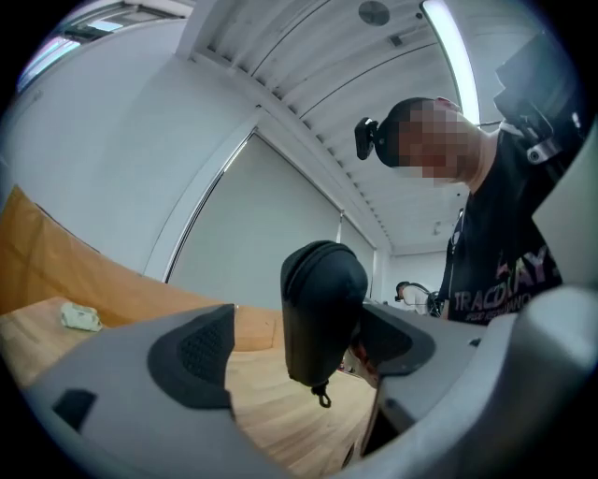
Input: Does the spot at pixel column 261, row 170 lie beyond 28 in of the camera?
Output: Yes.
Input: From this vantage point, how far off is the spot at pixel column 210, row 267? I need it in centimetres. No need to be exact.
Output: About 83 cm.
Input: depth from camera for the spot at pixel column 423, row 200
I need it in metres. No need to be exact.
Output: About 1.89 m.
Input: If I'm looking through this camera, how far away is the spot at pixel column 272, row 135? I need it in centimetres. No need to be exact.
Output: About 134 cm.
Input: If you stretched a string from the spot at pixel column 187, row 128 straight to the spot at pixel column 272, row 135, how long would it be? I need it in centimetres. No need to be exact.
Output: About 91 cm.
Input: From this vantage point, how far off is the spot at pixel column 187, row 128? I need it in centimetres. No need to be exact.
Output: About 65 cm.
